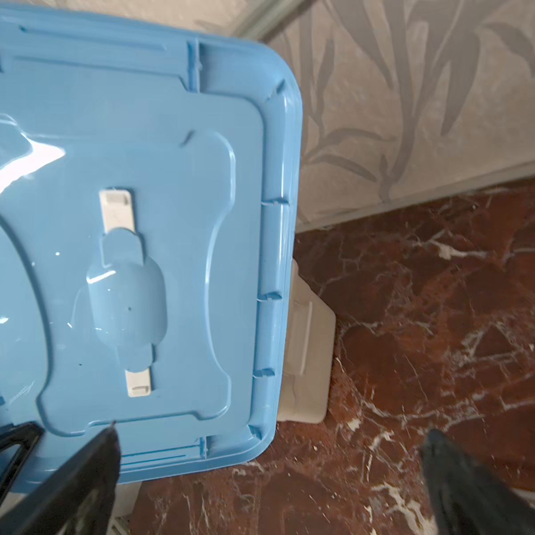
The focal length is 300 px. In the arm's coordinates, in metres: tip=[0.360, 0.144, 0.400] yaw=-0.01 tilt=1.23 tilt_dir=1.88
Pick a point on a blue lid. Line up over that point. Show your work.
Blue lid: pixel (74, 157)
Spot straight below the gripper: (498, 488)
Gap right in the picture ≈ -0.089 m
Gap up in the picture ≈ 0.147 m
Picture right, in the arm's axes = (cos(yaw), sin(yaw)) = (cos(-0.01), sin(-0.01)) = (1.000, -0.010)
Picture up, in the arm's axes = (-sin(yaw), cos(yaw)) = (0.010, 1.000)
Move = gap right × picture right + gap up × picture up = -0.089 × (1.000, -0.010) + 0.147 × (0.010, 1.000) = (-0.088, 0.148) m
Target = tip + move = (0.360, 0.144) + (-0.088, 0.148) = (0.272, 0.292) m
Length of the move = √((-0.088)² + 0.148²) = 0.172 m
Lined up before the move (within 0.02 m)? 0.172 ≥ 0.02, so no
